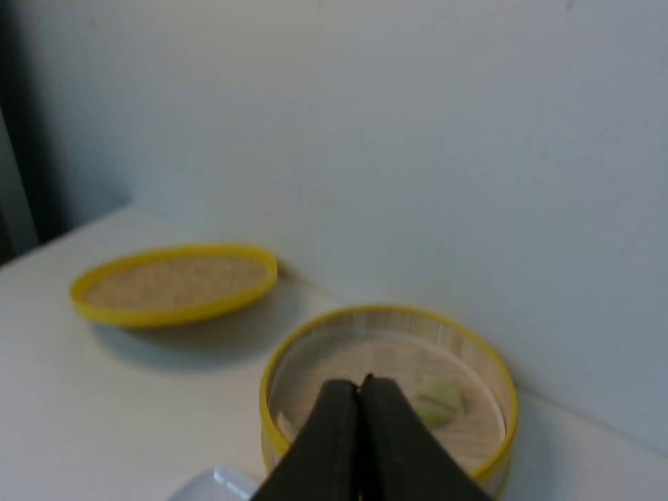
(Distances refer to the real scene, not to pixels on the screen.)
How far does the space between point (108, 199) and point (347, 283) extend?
1.759 ft

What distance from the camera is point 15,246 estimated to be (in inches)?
44.99

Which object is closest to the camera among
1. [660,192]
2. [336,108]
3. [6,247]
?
[660,192]

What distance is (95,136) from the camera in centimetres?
107.9

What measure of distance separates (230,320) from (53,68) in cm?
56.0

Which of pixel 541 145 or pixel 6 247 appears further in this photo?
pixel 6 247

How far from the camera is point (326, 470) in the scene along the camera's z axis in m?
0.083

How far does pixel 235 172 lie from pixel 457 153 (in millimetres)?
359

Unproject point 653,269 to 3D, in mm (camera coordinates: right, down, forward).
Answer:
(296, 18, 584)

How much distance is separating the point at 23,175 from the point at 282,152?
766 millimetres

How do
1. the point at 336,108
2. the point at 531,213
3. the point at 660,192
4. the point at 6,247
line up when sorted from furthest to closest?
1. the point at 6,247
2. the point at 336,108
3. the point at 531,213
4. the point at 660,192

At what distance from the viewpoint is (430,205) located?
71.1cm

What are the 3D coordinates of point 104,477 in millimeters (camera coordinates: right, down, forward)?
(-228, 226, 628)

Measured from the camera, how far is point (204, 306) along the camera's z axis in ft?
2.379

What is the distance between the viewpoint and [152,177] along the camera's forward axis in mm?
1032

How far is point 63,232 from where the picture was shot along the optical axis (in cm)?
133.3

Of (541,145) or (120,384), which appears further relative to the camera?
(120,384)

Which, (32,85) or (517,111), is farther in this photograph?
(32,85)

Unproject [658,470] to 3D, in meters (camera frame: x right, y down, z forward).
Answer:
(0.337, 0.229, 0.652)

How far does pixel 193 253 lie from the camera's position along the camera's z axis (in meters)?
0.942

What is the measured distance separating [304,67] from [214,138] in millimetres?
215

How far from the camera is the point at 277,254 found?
0.922 metres

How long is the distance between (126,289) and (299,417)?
1.124ft
